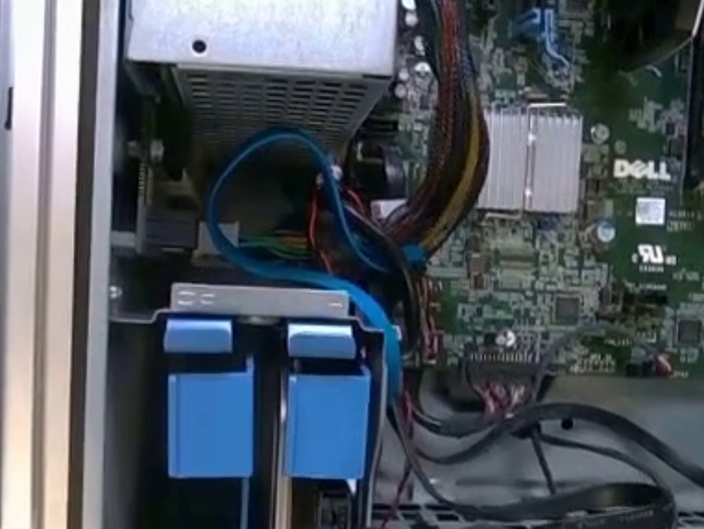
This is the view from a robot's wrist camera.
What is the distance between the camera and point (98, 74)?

about 16.3 cm

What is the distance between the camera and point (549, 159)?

about 32.7 cm

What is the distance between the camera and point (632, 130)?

about 33.9 cm

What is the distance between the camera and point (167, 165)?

about 20.5 cm

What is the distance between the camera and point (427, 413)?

about 32.9 cm

